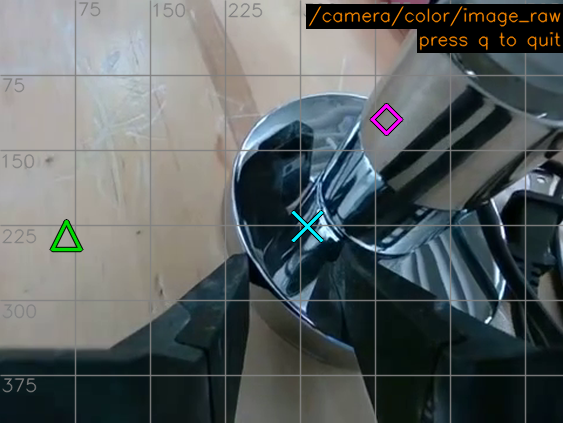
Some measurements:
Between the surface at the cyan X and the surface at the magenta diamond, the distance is 40 millimeters.
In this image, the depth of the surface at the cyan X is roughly 118 millimeters.
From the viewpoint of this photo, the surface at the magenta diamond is 96 millimeters away.
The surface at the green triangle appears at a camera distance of 107 millimeters.
